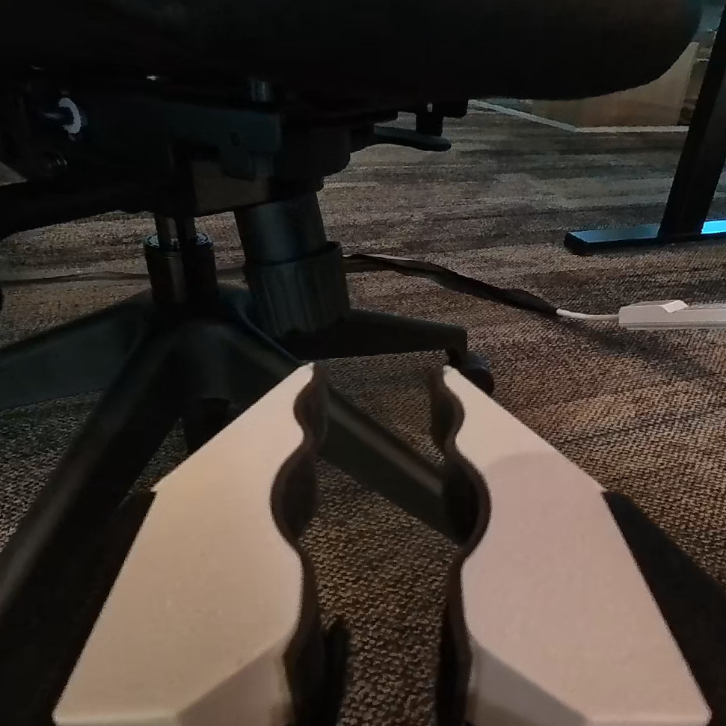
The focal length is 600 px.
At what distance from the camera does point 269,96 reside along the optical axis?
271 millimetres

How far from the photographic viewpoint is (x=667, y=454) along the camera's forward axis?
2.201 feet

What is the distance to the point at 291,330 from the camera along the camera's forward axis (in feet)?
1.308

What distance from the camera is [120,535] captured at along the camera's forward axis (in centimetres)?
8.5

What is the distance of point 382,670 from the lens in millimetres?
424

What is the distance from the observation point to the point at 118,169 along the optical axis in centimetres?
34.6

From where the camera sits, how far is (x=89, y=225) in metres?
1.407

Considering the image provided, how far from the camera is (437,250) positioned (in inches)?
51.46
